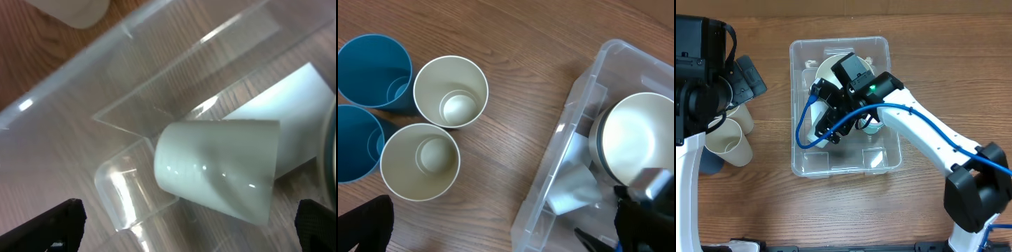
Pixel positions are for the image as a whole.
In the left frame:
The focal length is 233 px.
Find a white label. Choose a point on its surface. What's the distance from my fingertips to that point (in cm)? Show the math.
Where the fingertips would meet: at (186, 213), depth ≈ 9.5 cm
White label: at (289, 107), depth ≈ 21.0 cm
Ahead = object depth - fingertip depth = 21.0 - 9.5 = 11.5 cm
Right of the fingertips ≈ 9.3 cm
Down from the fingertips ≈ -5.3 cm
Distance = √(ahead² + right² + down²) = √(11.5² + 9.3² + (-5.3)²) = 15.7 cm
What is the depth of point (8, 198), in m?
0.278
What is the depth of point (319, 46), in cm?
21.0
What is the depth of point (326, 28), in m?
0.211
